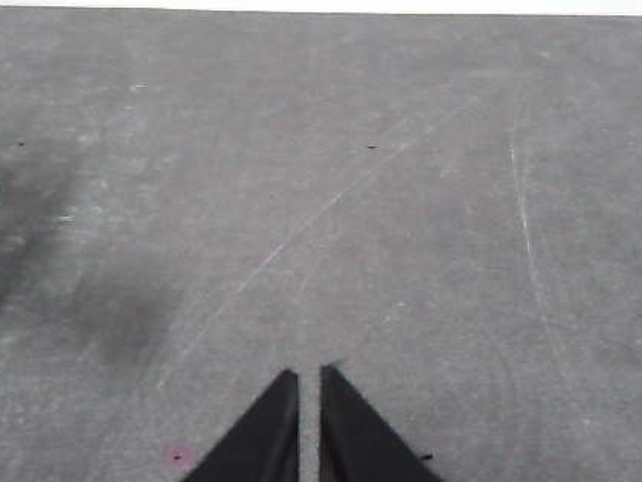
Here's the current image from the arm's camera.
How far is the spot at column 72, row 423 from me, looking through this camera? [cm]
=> Its depth is about 25.8 centimeters.
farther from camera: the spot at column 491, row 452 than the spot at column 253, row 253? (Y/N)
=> N
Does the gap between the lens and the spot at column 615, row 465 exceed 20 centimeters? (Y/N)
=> Y
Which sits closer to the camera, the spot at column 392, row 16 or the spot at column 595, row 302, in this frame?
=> Closer: the spot at column 595, row 302
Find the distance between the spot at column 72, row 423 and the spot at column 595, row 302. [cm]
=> Close to 23.8 centimeters.
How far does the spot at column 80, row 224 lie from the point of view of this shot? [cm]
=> Looks like 36.3 centimeters.
